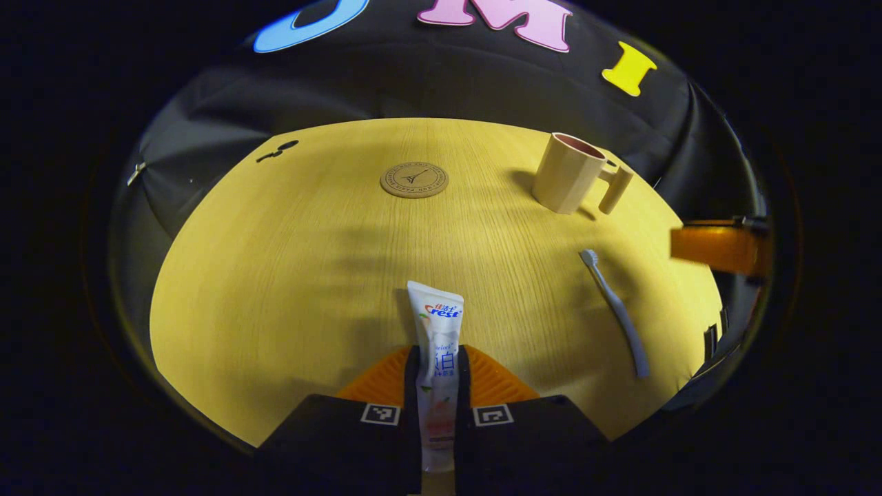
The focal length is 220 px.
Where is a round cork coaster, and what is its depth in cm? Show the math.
Pixel: (414, 180)
Edge pixels: (380, 180), (448, 180)
Size in the image = 448 - 380 = 68 px
True size ~ 9.1 cm
Depth = focal length * true size / size in the image = 220 * 9.1 / 68 = 29.4 cm
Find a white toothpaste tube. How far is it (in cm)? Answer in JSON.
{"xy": [437, 324], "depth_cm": 13.7}
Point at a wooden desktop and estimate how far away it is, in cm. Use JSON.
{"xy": [289, 262], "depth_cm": 18.0}
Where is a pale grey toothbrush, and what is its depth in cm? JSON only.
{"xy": [618, 309], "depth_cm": 16.9}
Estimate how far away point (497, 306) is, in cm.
17.3
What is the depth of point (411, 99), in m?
0.432
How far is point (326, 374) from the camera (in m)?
0.122
